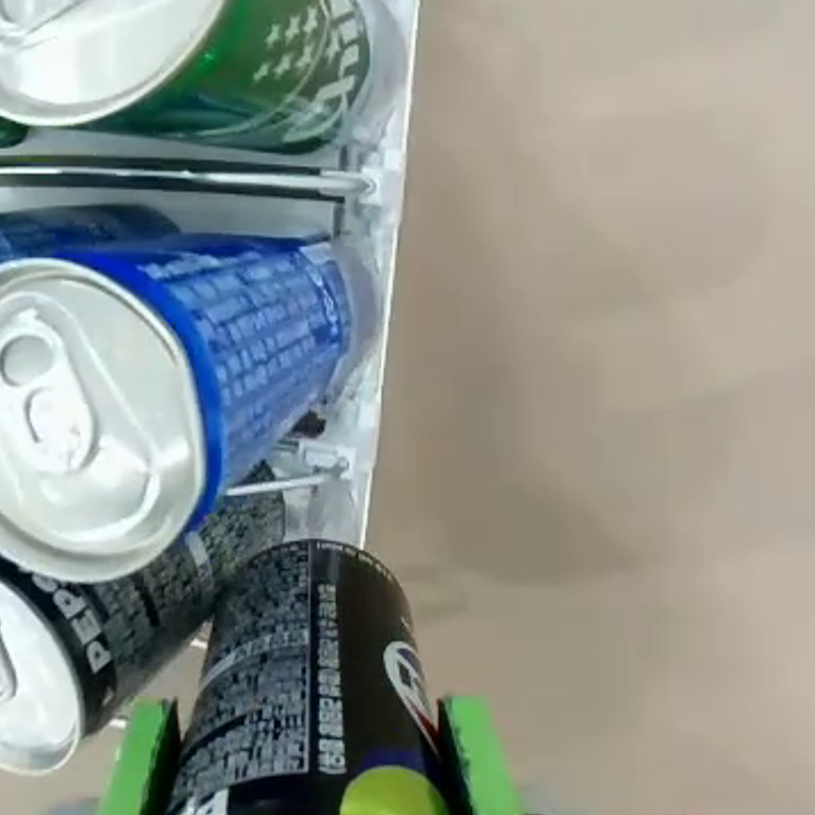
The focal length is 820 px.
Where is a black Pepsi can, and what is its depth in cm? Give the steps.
Pixel: (288, 686)
Opposite edges: (172, 779), (446, 779)
Span in the image = 446 - 172 = 274 px
Actual span ≈ 4.4 cm
Depth = focal length × actual span / span in the image = 820 × 4.4 / 274 = 13.2 cm
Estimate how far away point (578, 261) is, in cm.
22.8
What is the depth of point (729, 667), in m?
0.26
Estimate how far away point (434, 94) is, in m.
0.22
